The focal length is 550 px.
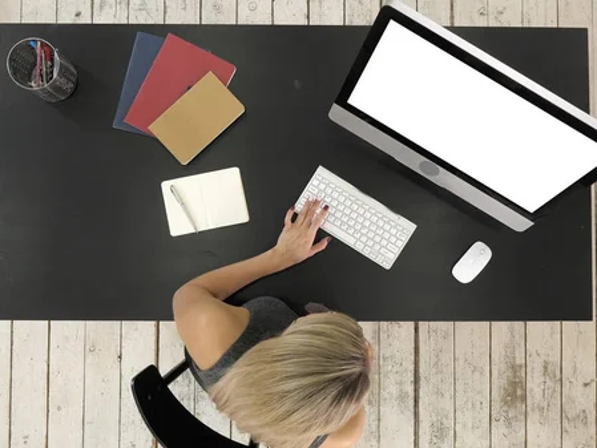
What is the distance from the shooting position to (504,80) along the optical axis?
0.85 m

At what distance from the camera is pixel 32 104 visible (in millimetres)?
1244

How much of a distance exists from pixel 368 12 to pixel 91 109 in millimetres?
1202

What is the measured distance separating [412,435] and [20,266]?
56.3 inches

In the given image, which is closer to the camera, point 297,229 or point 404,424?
point 297,229

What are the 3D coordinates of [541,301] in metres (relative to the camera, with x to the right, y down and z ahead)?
(0.55, 0.18, 1.24)

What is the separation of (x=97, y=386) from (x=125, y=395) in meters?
0.11

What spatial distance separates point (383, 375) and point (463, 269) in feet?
2.81

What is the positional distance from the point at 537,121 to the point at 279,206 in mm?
578

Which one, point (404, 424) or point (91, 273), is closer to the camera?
point (91, 273)

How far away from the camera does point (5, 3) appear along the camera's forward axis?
79.7 inches

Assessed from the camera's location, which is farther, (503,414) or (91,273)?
(503,414)

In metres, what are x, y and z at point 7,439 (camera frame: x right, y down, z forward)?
(-1.05, 0.77, 1.95)

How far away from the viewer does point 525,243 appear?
125 cm

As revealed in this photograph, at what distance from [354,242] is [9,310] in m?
0.79

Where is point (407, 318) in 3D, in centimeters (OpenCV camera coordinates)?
(25, 21, 124)

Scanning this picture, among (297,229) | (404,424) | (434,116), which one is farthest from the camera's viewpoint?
(404,424)

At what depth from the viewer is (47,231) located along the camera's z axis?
123cm

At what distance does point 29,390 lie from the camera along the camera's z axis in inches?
77.0

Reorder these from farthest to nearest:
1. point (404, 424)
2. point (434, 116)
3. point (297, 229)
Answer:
point (404, 424)
point (297, 229)
point (434, 116)

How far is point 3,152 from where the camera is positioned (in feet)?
4.05

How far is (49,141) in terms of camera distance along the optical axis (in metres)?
1.24

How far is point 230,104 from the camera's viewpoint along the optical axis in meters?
1.25
